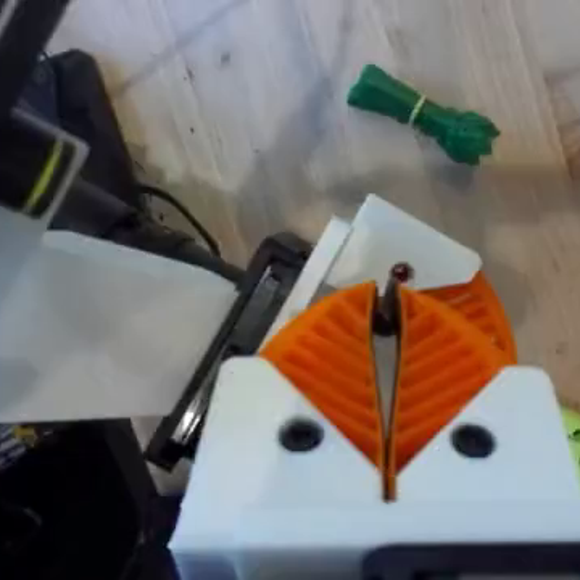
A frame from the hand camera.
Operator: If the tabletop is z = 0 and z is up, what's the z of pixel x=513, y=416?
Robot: Measured up from the tabletop, pixel x=513, y=416 is at 31.3 cm.
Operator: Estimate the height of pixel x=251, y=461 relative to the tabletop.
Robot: Measured up from the tabletop, pixel x=251, y=461 is at 32.5 cm.
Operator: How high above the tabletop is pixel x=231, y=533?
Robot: Relative to the tabletop, the height of pixel x=231, y=533 is 33.8 cm.
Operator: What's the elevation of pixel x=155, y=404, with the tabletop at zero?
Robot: Pixel x=155, y=404 is 21.1 cm above the tabletop.
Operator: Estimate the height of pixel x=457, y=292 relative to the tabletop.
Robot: Pixel x=457, y=292 is 17.4 cm above the tabletop.
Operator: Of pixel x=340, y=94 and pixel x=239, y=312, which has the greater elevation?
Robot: Of pixel x=340, y=94 and pixel x=239, y=312, pixel x=239, y=312 is higher.
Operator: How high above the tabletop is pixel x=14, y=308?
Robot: Relative to the tabletop, the height of pixel x=14, y=308 is 26.3 cm.
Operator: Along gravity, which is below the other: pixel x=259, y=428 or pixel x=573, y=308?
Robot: The one that's lower is pixel x=573, y=308.
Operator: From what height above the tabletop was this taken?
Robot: The lens's height over the tabletop is 41.1 cm.
